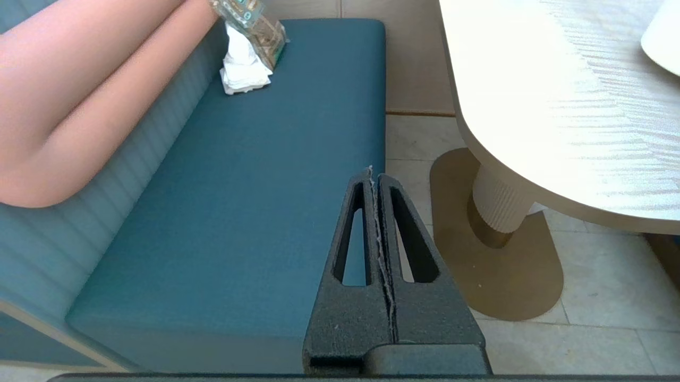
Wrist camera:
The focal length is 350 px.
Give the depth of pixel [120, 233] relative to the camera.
27.1 in.

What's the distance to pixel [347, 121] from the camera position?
35.4 in.

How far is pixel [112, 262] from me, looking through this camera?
25.4 in.

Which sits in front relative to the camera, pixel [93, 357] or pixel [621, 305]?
Pixel [93, 357].

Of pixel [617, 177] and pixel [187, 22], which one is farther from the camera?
Pixel [187, 22].

